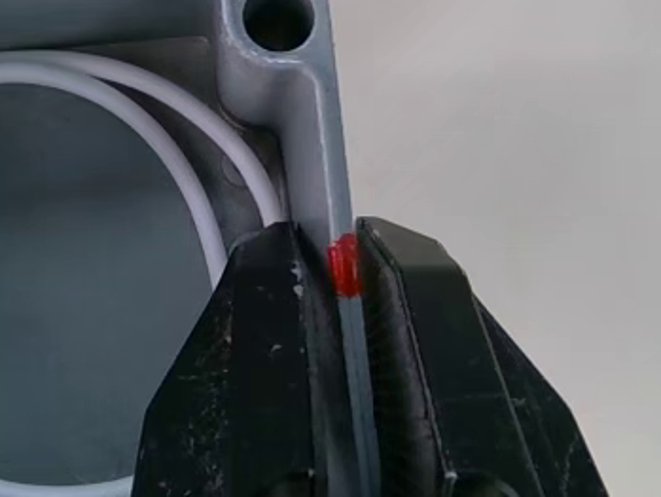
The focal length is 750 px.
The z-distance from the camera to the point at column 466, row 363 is 7 cm.
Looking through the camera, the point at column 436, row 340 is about 7 cm away.
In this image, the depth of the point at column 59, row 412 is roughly 11 cm.
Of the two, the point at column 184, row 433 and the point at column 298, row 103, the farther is the point at column 298, row 103.
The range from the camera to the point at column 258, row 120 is 10 cm.
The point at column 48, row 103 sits 10 cm from the camera.
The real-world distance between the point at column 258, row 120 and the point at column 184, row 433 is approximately 5 cm.
